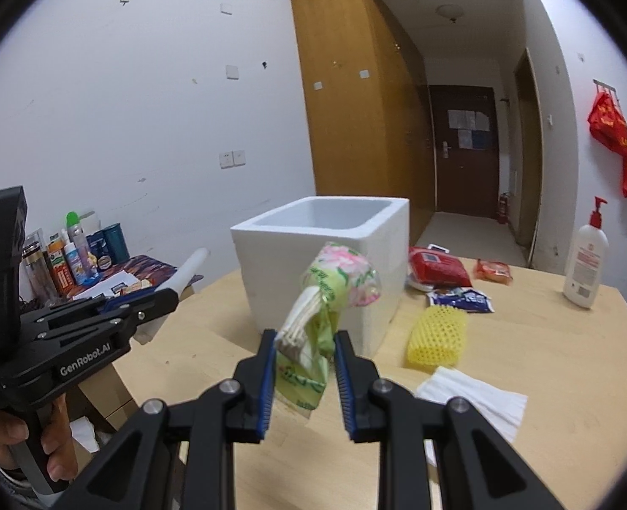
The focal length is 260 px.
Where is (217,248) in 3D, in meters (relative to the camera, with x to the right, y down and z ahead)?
(-0.500, -0.038, 1.292)

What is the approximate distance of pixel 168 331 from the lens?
0.381 metres

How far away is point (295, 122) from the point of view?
1.661 meters

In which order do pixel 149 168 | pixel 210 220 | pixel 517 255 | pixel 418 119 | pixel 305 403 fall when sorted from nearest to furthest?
pixel 305 403
pixel 149 168
pixel 210 220
pixel 517 255
pixel 418 119

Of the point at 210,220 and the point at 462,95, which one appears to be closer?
the point at 210,220

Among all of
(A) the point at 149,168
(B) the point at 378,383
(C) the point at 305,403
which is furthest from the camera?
(A) the point at 149,168

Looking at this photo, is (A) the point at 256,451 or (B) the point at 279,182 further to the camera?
(B) the point at 279,182

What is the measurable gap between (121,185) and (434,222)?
348.5cm

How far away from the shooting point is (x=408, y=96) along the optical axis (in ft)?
6.641

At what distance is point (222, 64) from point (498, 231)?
3492mm

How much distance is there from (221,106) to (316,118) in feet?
2.609

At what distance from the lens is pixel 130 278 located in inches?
23.98

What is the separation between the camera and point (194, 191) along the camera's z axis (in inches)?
44.47

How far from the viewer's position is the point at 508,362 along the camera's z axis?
0.235 m

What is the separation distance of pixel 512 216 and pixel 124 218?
12.784 feet

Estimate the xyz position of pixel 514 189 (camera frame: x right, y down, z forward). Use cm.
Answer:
(264.6, -90.8, 256.8)

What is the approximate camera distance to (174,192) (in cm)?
103.6

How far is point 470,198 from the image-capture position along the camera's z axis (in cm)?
342.9

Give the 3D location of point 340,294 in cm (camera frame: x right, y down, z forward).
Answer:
(1.1, 1.7, 10.9)

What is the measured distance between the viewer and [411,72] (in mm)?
2178

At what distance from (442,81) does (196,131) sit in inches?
148.22

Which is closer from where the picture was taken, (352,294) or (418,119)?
(352,294)

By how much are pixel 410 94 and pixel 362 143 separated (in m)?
1.146
